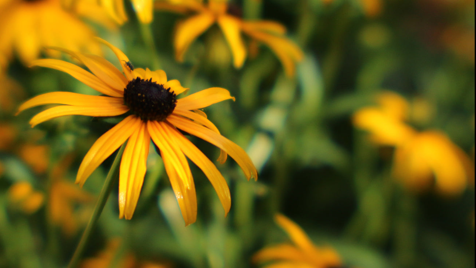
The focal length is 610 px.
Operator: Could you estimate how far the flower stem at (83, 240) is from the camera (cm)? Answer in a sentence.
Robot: The flower stem at (83, 240) has a depth from the camera of 18.2 cm.
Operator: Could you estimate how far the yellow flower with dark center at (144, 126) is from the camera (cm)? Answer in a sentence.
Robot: The yellow flower with dark center at (144, 126) has a depth from the camera of 19.5 cm.
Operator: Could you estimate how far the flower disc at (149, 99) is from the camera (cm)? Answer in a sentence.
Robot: The flower disc at (149, 99) has a depth from the camera of 19.2 cm.
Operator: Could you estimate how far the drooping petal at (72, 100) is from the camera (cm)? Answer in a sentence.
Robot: The drooping petal at (72, 100) has a depth from the camera of 18.7 cm.
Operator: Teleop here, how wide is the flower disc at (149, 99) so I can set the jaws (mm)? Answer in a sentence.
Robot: Measured across, the flower disc at (149, 99) comes to 17 mm.
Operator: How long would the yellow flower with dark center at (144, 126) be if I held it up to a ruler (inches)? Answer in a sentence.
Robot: Judging from the image, the yellow flower with dark center at (144, 126) is about 3.1 in long.
